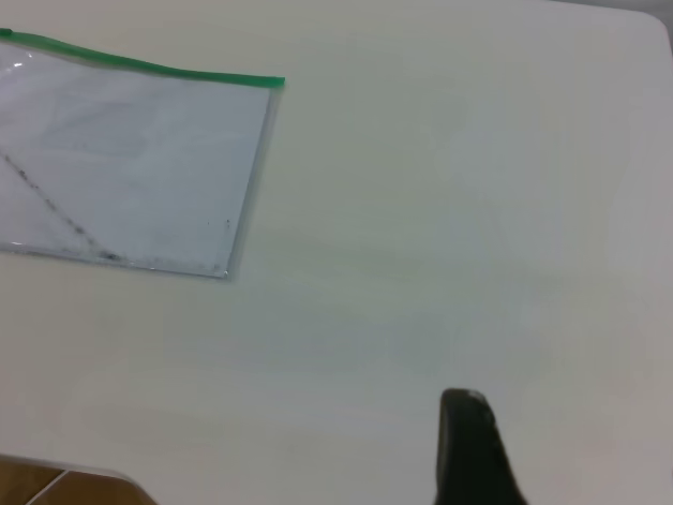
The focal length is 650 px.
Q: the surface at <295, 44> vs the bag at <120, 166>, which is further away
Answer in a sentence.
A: The surface at <295, 44> is further away.
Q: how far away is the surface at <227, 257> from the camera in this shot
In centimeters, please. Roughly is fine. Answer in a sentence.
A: That's 55 cm.
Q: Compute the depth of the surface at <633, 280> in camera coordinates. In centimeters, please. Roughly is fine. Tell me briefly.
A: 55 cm.
